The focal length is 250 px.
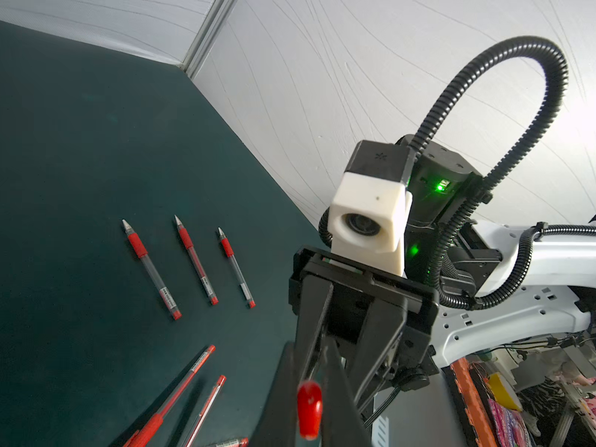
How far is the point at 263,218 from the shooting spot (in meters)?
0.541

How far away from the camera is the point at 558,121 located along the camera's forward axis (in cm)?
48.7

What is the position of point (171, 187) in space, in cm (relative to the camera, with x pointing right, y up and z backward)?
(-20.6, 5.6, -41.5)

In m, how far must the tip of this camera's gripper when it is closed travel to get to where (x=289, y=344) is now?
0.010

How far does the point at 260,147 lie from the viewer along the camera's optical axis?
72.8 cm

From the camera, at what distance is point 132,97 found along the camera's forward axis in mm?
472

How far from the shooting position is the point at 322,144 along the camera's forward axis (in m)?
0.666

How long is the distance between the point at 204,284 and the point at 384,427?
379 millimetres

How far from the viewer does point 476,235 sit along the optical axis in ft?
0.860

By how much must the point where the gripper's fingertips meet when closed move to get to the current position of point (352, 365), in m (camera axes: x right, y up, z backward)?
(0.028, -0.026, -0.044)

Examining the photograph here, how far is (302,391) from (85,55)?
2.039ft

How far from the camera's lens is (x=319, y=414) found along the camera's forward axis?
0.258 ft

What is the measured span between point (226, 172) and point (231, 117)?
0.266 metres

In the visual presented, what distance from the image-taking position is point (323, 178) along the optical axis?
2.273ft

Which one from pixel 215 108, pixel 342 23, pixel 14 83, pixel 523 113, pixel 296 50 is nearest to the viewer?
pixel 14 83

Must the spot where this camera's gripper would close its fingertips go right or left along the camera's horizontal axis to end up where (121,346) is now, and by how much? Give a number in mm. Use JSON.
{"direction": "left", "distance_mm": 176}

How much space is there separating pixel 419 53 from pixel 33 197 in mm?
688

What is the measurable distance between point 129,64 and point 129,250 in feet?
1.398

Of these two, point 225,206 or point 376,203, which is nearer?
point 376,203

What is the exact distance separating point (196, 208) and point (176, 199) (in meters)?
0.034

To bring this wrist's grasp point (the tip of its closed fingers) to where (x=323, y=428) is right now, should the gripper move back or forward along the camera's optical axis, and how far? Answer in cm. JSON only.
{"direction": "back", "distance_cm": 3.4}

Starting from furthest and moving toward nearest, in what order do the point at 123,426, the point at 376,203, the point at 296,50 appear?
1. the point at 296,50
2. the point at 123,426
3. the point at 376,203

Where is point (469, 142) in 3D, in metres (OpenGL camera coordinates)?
(0.388, 0.171, -0.550)

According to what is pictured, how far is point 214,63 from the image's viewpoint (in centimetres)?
70.1

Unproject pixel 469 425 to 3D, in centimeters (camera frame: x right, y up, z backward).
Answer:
(40.4, -44.6, -59.2)

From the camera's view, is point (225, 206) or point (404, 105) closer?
point (225, 206)

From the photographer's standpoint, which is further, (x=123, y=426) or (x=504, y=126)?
(x=504, y=126)
